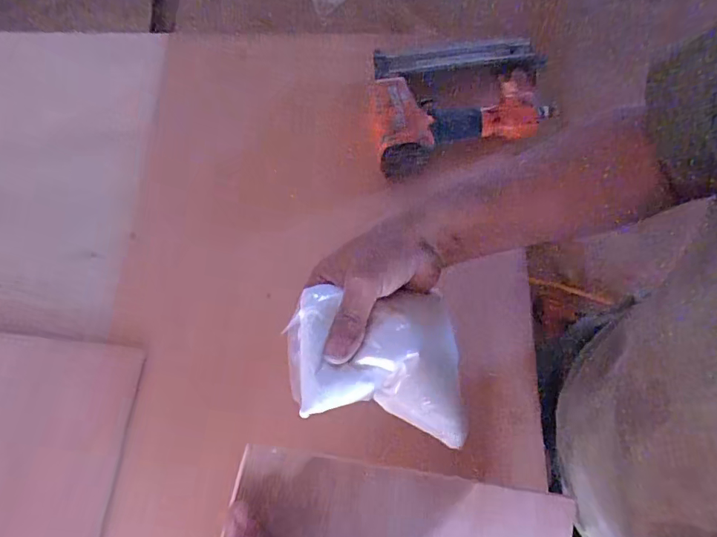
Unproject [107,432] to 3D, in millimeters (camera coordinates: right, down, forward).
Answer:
(-275, 180, 516)

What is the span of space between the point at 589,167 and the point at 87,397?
0.632 metres

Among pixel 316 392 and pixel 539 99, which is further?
pixel 539 99

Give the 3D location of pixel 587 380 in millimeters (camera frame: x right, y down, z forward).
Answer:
(185, 90, 383)

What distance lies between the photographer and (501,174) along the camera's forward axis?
57.9 cm

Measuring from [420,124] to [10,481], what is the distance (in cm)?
57.5

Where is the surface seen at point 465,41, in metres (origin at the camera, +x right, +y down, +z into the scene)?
(0.133, -0.282, 0.588)

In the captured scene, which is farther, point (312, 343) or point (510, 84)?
point (510, 84)

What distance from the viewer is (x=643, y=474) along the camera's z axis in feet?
0.987

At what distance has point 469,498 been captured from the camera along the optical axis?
371 mm

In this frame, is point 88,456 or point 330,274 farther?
point 88,456

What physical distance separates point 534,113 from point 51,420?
0.644 meters

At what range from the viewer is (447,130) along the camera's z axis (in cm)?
55.6

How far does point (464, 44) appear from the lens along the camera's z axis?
1.922 ft

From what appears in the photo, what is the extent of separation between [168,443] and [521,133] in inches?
21.66

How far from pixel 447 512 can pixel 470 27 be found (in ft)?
1.763

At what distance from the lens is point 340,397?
0.329 metres

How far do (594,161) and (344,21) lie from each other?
1.105ft

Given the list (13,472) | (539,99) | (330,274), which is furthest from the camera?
(539,99)

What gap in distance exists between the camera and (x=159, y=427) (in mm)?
536

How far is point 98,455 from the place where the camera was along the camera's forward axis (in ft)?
1.672

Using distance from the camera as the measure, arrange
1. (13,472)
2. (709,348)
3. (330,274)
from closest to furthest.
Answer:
(709,348) < (330,274) < (13,472)

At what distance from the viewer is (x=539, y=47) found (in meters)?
0.585
